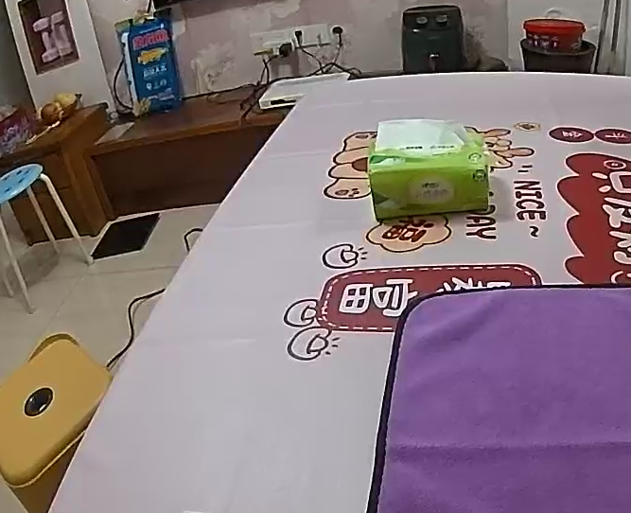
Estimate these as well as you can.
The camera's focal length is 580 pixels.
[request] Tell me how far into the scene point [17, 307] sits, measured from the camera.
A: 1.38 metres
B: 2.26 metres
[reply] B: 2.26 metres
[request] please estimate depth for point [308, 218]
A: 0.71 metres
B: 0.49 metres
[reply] A: 0.71 metres
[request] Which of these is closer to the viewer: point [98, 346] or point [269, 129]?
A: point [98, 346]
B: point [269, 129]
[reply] A: point [98, 346]
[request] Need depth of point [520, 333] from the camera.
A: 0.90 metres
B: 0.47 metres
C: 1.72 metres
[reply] B: 0.47 metres
